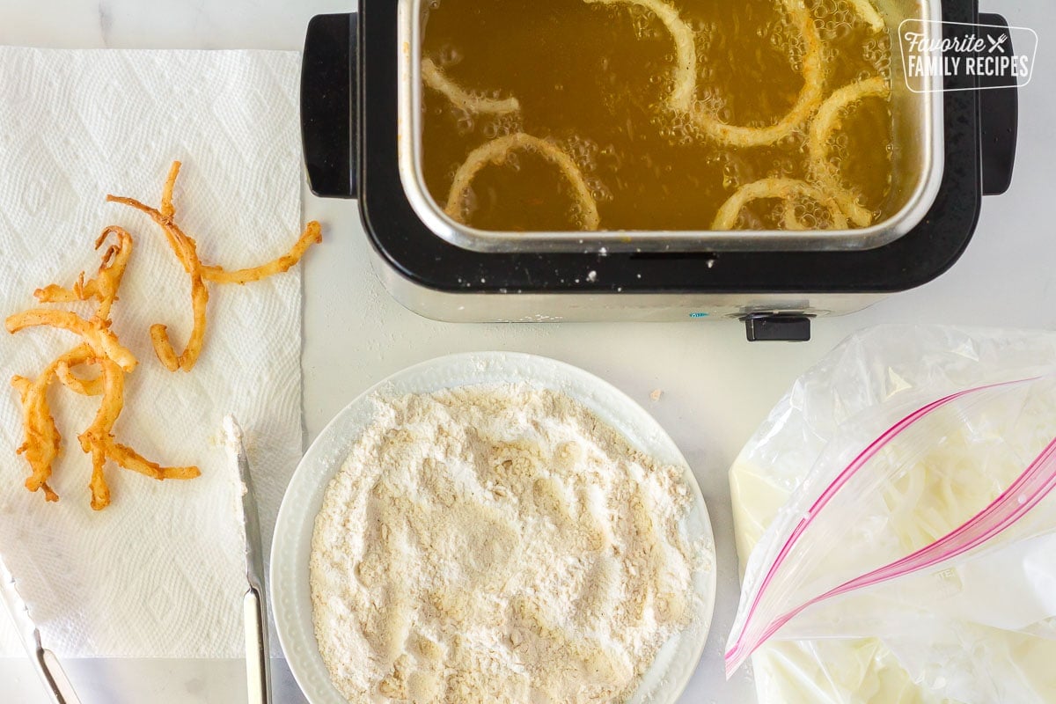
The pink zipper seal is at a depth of 54 centimetres.
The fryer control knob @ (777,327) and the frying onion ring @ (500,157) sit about 16 centimetres from each other.
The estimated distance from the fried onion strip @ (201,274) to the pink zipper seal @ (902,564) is 36 centimetres.
